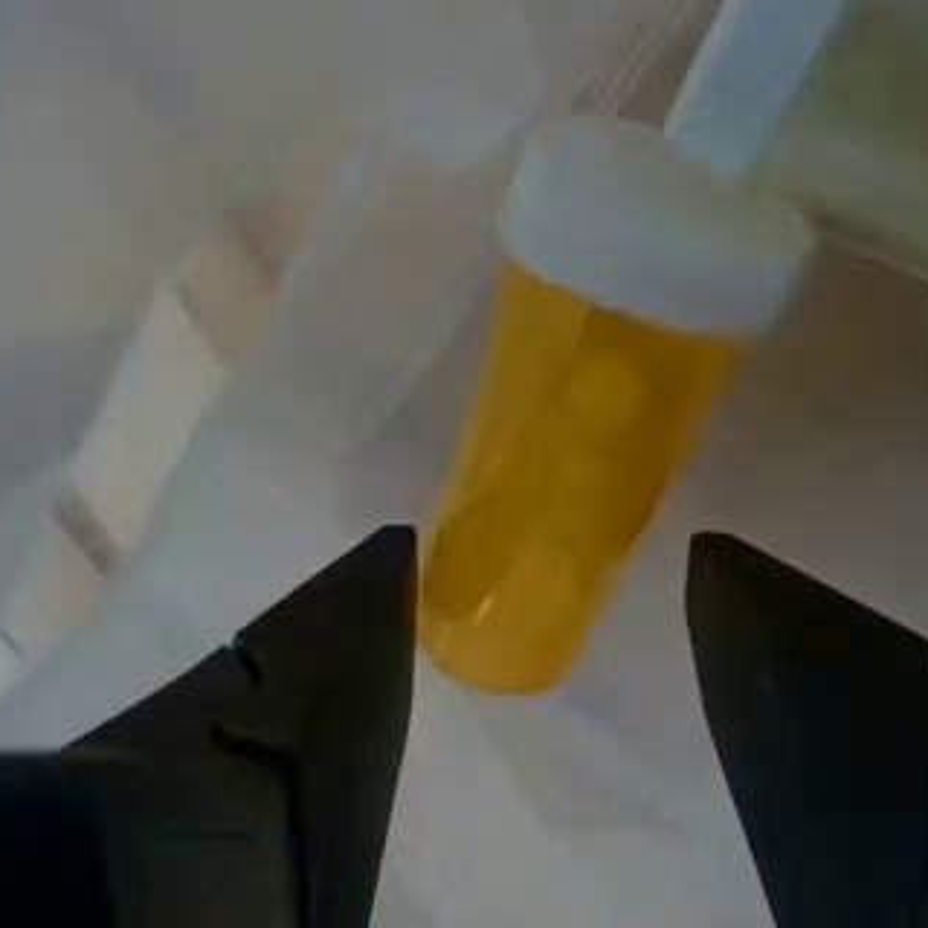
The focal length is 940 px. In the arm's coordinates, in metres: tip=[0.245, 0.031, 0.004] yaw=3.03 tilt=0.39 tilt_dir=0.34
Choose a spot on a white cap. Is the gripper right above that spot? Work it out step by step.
White cap: pixel (653, 227)
Spot straight below the gripper: (571, 578)
Error right in the image ≈ 0.007 m
Error up in the image ≈ 0.045 m
Image right, in the arm's axes = (cos(yaw), sin(yaw)) = (cos(3.03), sin(3.03)) = (-0.994, 0.111)
Image up, in the arm's axes = (-sin(yaw), cos(yaw)) = (-0.111, -0.994)
Move = error right × image right + error up × image up = 0.007 × (-0.994, 0.111) + 0.045 × (-0.111, -0.994) = (-0.012, -0.044) m
Goal = tip + move = (0.245, 0.031) + (-0.012, -0.044) = (0.233, -0.013) m
Length of the move = √((-0.012)² + (-0.044)²) = 0.046 m
Lined up (within 0.02 m)? 0.046 ≥ 0.02, so no
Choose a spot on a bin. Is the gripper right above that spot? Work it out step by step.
Bin: pixel (76, 233)
Spot straight below the gripper: (571, 578)
Error right in the image ≈ -0.073 m
Error up in the image ≈ 0.030 m
Image right, in the arm's axes = (cos(yaw), sin(yaw)) = (cos(3.03), sin(3.03)) = (-0.994, 0.111)
Image up, in the arm's axes = (-sin(yaw), cos(yaw)) = (-0.111, -0.994)
Move = error right × image right + error up × image up = -0.073 × (-0.994, 0.111) + 0.030 × (-0.111, -0.994) = (0.069, -0.038) m
Goal = tip + move = (0.245, 0.031) + (0.069, -0.038) = (0.314, -0.007) m
Length of the move = √(0.069² + (-0.038)²) = 0.079 m
Lined up (within 0.02 m)? 0.079 ≥ 0.02, so no
